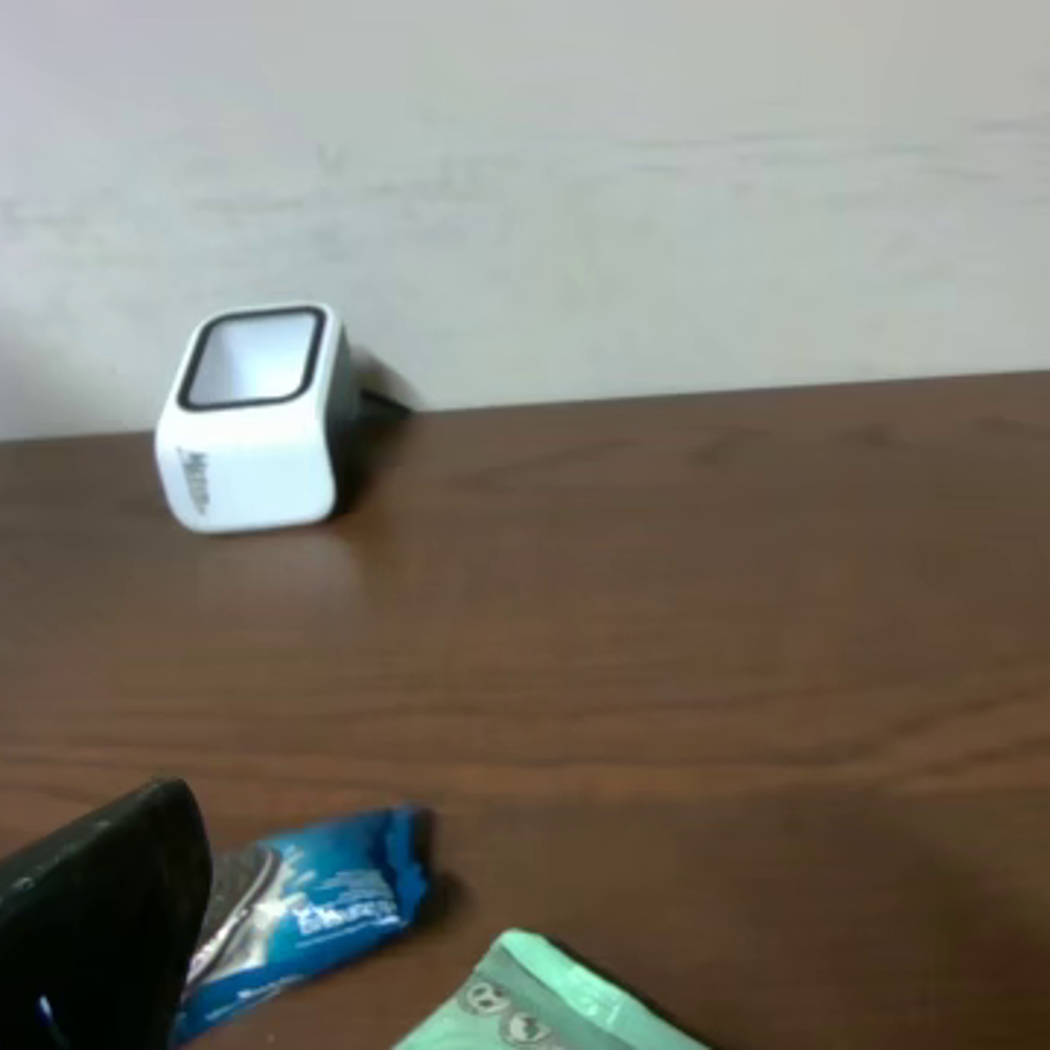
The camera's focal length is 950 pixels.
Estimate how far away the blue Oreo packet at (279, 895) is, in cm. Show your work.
True span ≈ 4.1 cm
Edges: (255, 845), (318, 973)
Apparent span = √((318 − 255)² + (973 − 845)²) = 143 px
Depth = focal length × true span / apparent span = 950 × 4.1 / 143 = 27.2 cm
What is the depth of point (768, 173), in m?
0.558
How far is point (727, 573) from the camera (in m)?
0.441
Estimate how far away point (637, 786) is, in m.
0.331
